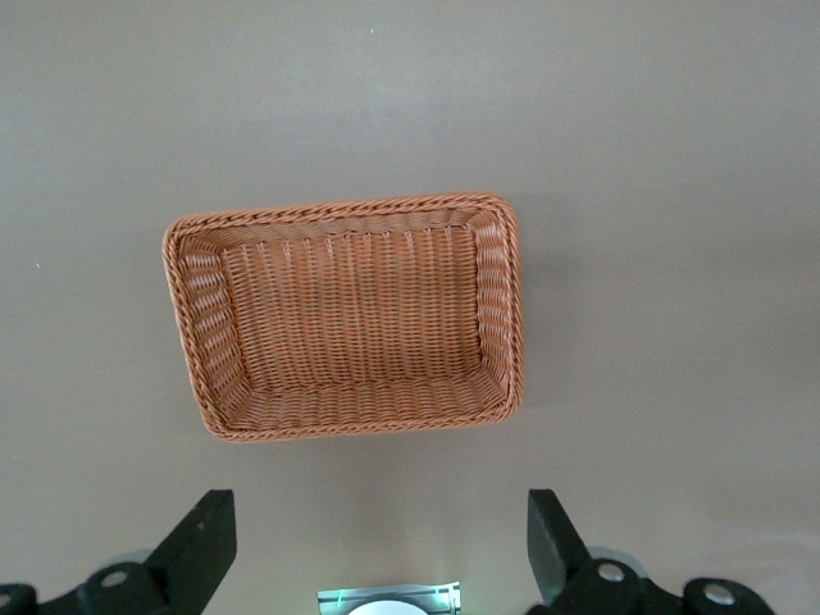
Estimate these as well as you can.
Q: From this photo, how wide is the brown basket, in mm?
A: approx. 237 mm
Q: camera to the brown basket distance pls
Answer in mm.
A: approx. 554 mm
Q: Figure out the length of the brown basket. Answer in mm.
A: approx. 337 mm
